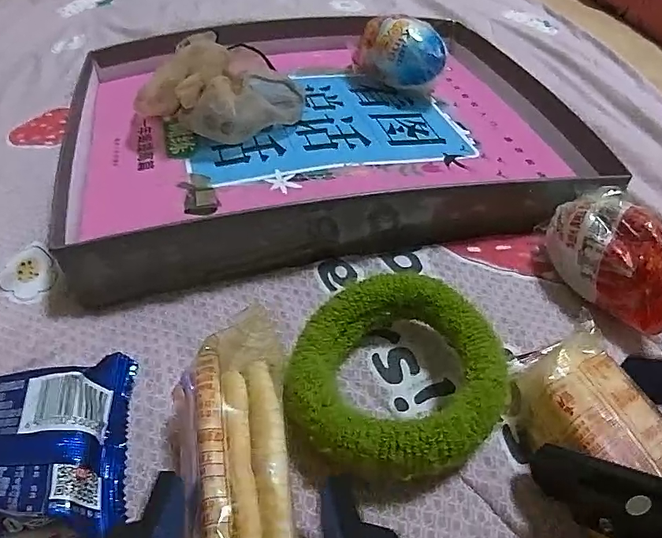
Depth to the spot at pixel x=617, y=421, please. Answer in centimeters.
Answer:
About 13.5 cm from the camera.
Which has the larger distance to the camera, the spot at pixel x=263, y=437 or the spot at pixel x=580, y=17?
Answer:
The spot at pixel x=580, y=17 is the farther one.
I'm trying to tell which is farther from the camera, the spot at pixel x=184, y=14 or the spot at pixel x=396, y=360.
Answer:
The spot at pixel x=184, y=14 is farther.
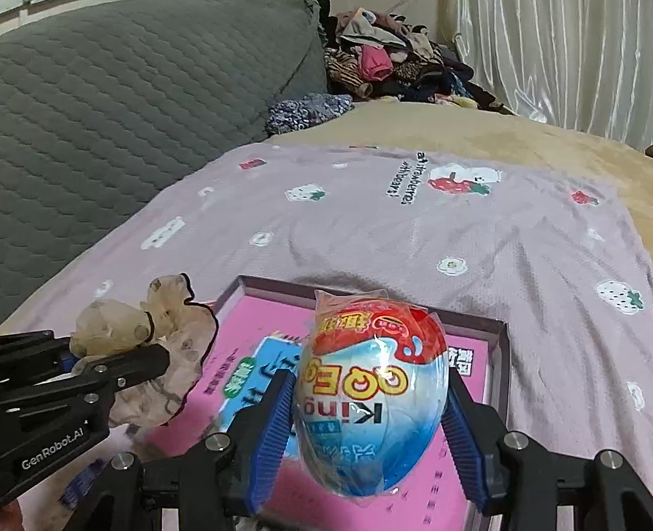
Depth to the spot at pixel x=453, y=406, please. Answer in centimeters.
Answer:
About 8.8 cm from the camera.
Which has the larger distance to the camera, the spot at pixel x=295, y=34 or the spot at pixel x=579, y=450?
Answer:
The spot at pixel x=295, y=34 is the farther one.
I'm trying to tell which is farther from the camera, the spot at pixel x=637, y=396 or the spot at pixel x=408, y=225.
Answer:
The spot at pixel x=408, y=225 is farther.
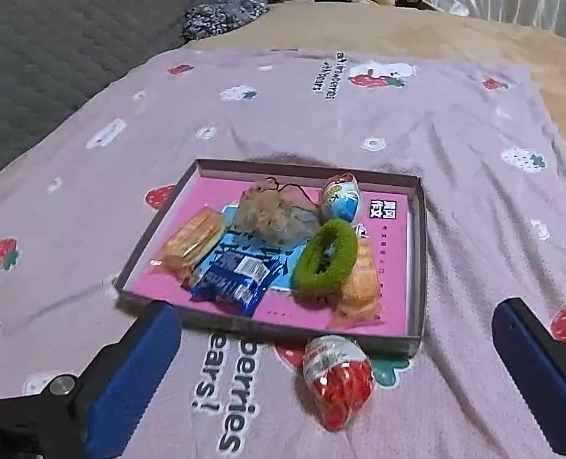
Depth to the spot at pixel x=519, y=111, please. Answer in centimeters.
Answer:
About 59.3 cm from the camera.
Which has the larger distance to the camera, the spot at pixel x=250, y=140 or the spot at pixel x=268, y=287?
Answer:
The spot at pixel x=250, y=140 is the farther one.
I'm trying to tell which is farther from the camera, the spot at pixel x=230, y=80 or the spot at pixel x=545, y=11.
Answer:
The spot at pixel x=545, y=11 is farther.
